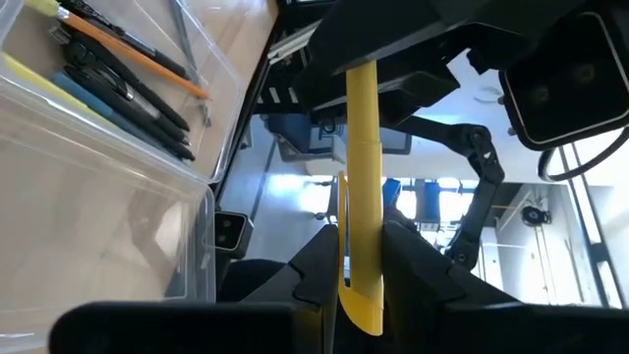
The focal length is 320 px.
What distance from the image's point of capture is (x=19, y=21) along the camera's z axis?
19.3cm

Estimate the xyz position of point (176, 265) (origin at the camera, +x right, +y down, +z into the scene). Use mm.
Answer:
(-152, 91, 341)

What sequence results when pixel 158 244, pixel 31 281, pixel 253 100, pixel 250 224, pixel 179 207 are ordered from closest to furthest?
pixel 31 281
pixel 158 244
pixel 179 207
pixel 250 224
pixel 253 100

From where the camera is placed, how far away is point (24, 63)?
0.636 ft

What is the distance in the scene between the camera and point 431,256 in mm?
77

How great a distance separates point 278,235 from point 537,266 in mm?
3472

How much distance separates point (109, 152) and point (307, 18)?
452 mm

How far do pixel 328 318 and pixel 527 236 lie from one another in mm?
5642

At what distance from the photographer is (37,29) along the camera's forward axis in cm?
20.2

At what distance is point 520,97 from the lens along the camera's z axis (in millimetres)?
148

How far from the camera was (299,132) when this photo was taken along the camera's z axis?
70.40 inches

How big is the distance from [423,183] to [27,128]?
4.569 metres

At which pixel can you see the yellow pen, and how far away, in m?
[361, 187], 0.098 m

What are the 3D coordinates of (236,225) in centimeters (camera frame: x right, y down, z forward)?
(-9.3, 5.2, 36.5)

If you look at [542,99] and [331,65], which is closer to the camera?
[331,65]

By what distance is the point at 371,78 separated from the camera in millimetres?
109

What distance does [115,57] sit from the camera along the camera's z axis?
0.241 metres

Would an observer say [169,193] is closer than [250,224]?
Yes
